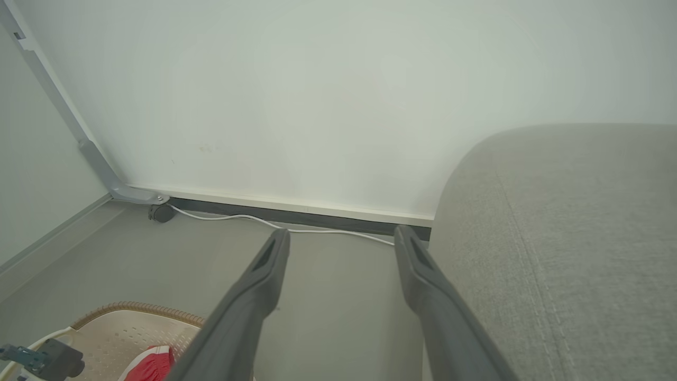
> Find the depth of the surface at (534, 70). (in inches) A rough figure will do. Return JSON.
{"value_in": 16}
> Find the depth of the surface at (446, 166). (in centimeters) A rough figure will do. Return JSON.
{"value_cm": 54}
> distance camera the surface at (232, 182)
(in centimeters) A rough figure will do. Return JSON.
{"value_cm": 73}
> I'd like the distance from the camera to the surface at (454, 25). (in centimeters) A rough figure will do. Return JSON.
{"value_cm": 39}
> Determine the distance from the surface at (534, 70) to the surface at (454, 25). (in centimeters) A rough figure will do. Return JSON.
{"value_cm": 15}
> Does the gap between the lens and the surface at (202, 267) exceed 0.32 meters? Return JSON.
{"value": true}
